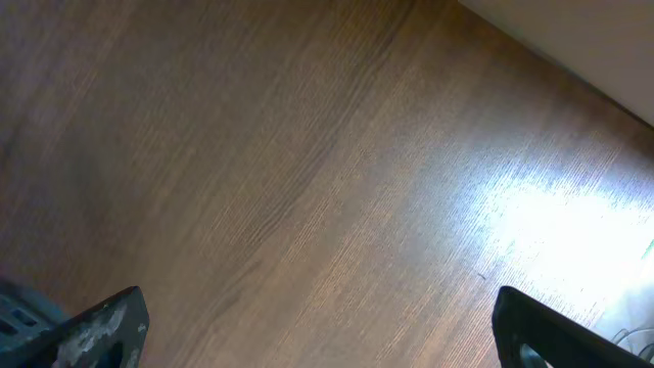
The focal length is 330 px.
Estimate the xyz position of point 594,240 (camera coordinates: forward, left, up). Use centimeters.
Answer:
(38.7, -31.8, -6.8)

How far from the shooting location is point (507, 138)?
382mm

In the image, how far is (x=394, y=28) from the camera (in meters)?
0.38

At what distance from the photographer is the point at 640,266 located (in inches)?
15.26

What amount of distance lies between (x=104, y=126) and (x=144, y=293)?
0.657 feet

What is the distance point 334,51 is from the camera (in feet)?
1.24

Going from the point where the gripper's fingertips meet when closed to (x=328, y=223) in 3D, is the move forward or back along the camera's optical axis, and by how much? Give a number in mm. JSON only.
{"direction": "forward", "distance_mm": 290}

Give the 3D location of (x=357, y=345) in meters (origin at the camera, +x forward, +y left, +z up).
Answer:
(0.390, -0.039, -0.192)

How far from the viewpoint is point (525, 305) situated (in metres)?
0.08

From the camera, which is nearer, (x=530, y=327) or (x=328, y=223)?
(x=530, y=327)

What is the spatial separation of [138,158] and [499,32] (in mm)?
441

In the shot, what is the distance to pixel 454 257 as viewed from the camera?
38.7 cm

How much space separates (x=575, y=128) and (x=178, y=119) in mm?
461

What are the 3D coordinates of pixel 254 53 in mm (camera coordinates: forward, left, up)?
(378, 79, 148)

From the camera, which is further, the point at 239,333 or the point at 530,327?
the point at 239,333

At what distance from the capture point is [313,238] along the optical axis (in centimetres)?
38.6

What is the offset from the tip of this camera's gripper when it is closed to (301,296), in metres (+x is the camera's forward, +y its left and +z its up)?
(0.293, 0.026, -0.099)

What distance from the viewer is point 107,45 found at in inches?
14.85

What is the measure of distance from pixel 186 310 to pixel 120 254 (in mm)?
102

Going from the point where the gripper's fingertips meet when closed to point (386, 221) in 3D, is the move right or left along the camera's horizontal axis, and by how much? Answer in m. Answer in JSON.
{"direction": "right", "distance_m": 0.073}

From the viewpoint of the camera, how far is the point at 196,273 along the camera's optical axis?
386 millimetres

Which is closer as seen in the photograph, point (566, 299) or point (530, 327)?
point (530, 327)

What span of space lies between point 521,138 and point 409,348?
0.28m

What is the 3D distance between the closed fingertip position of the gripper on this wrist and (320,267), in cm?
29.9

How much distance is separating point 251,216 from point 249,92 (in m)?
0.14
